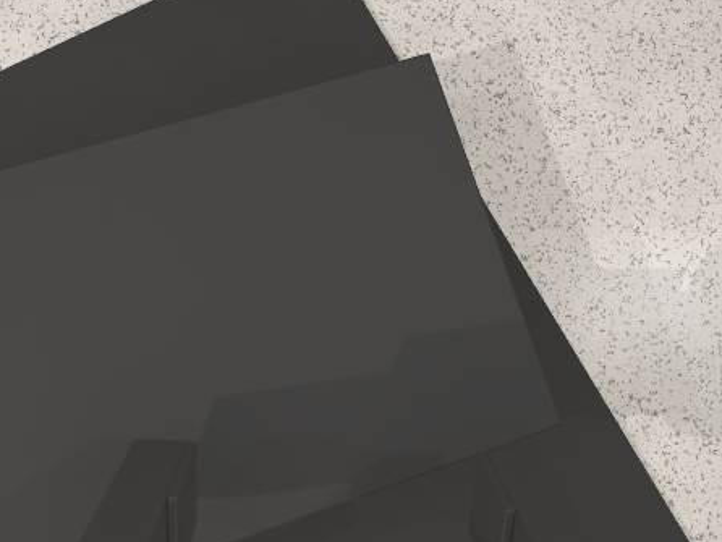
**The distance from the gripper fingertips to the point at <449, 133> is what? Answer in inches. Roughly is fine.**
~4 inches

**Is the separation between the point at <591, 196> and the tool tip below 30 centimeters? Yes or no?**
yes

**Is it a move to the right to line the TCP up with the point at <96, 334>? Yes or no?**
no

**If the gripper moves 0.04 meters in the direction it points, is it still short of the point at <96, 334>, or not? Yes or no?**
no

